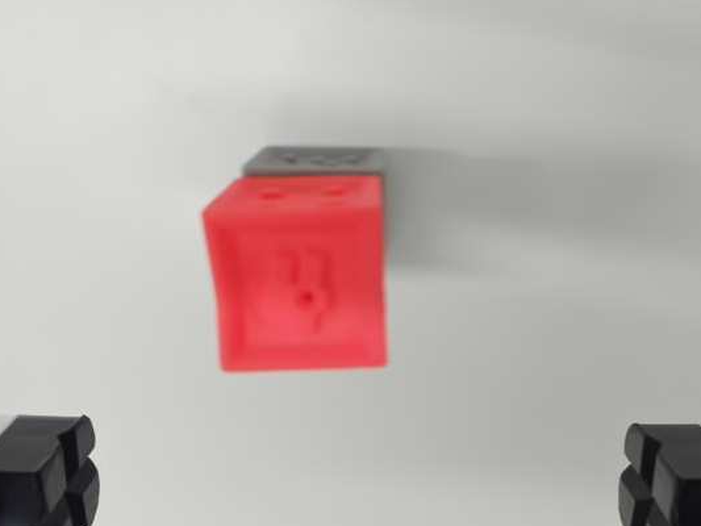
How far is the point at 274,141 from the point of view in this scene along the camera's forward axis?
11.88 inches

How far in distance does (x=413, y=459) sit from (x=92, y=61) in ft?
0.797

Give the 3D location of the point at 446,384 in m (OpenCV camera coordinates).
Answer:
(0.048, 0.061, 0.331)

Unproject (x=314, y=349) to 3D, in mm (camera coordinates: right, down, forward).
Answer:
(-11, 28, 214)

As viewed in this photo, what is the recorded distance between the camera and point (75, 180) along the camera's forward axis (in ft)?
1.022

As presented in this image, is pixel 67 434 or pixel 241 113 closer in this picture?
pixel 67 434

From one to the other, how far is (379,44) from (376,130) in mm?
37

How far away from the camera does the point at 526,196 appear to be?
0.303m

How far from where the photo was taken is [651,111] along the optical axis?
290 millimetres

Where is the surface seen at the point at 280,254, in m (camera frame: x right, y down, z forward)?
(-0.021, -0.003, 0.206)

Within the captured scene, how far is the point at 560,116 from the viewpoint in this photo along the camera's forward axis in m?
0.292

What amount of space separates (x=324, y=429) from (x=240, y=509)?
0.066 m

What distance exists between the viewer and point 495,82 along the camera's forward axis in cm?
29.0

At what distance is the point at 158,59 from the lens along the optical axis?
29.5 centimetres

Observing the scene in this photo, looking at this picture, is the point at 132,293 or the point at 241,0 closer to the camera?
the point at 241,0

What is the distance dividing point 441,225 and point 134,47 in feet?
0.512

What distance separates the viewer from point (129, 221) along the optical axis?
1.036ft

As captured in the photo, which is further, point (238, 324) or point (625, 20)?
point (625, 20)

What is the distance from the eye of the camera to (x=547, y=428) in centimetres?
33.5

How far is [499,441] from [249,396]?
12.9 cm

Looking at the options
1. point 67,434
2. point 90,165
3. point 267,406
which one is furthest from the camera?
point 267,406

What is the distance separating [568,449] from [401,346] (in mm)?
102

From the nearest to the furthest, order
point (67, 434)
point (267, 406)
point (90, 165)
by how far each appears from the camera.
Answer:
point (67, 434) < point (90, 165) < point (267, 406)
